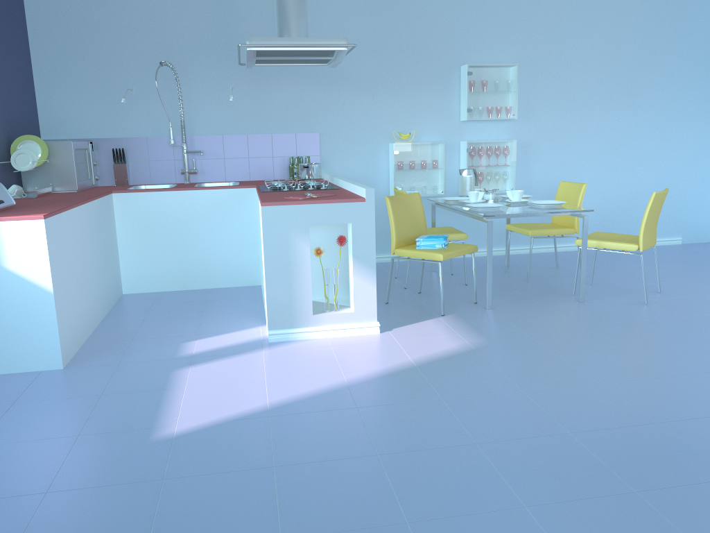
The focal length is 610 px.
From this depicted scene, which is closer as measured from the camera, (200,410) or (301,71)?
(200,410)

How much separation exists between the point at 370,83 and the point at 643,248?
252 cm

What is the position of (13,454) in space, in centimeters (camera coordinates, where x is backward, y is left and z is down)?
(-217, 120, 66)

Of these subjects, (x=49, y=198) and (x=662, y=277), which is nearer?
(x=49, y=198)

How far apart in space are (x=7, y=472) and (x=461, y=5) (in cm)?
464

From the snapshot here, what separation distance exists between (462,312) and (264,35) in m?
2.75

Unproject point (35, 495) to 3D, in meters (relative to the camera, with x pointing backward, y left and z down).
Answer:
(-1.91, 0.99, 0.71)

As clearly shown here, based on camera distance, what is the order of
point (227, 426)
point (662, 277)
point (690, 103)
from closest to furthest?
point (227, 426) → point (662, 277) → point (690, 103)

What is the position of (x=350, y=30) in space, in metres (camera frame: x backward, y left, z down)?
(-4.98, 0.04, -1.91)

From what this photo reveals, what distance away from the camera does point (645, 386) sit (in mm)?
2600

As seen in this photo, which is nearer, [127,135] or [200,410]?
[200,410]

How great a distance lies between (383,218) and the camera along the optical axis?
17.5ft

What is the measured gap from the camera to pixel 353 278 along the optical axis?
10.9 ft

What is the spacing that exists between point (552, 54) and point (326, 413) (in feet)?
13.7

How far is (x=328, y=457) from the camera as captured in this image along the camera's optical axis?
6.87 feet

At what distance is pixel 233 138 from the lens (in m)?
4.97

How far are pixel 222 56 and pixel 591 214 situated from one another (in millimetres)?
3535

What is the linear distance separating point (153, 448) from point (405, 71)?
3880mm

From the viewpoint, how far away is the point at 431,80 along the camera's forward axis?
5.17 m

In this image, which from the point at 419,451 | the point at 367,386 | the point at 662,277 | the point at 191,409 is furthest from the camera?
the point at 662,277

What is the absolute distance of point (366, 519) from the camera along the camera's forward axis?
174cm

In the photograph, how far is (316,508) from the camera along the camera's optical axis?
5.91 ft

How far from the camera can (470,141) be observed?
5170 mm
